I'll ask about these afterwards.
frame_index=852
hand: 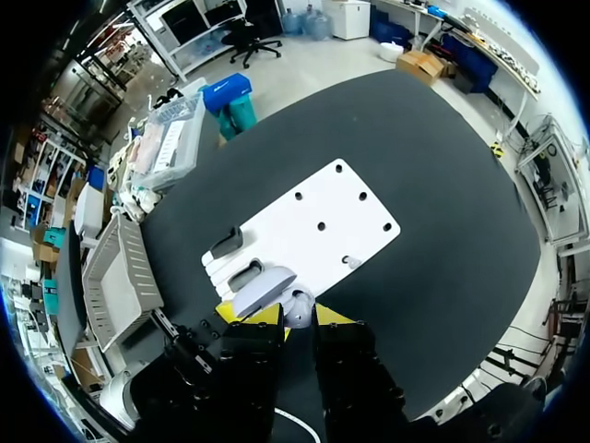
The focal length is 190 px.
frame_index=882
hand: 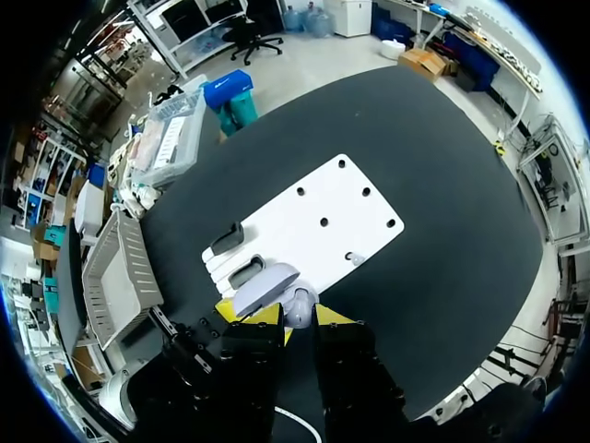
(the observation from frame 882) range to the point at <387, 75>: 13.4 in
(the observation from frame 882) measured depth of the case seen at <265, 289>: 4.0 in
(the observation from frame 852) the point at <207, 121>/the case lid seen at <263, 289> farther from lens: The point at <207, 121>
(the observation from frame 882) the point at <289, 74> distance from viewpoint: 54.1 in
